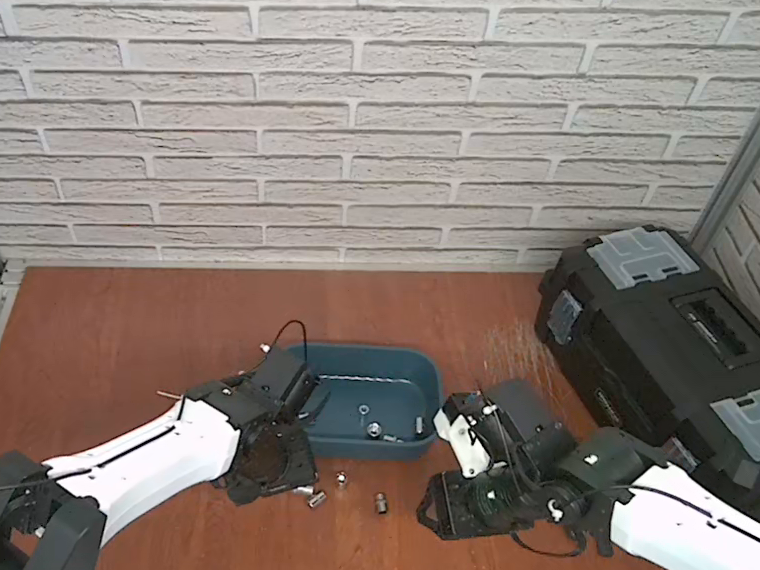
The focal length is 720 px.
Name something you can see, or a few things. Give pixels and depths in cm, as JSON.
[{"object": "black grey toolbox", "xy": [648, 339], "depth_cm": 93.0}]
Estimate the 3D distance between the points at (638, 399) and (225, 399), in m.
0.567
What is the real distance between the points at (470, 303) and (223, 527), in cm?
54.4
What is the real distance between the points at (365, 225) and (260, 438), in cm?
62.6
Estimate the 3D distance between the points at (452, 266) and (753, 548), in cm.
81.4
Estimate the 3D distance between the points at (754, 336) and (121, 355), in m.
0.877
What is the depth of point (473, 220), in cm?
119.4
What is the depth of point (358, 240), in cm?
123.1
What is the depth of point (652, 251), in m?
1.007
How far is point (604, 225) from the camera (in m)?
1.191
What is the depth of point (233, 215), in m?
1.190
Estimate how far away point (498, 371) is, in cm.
110.5
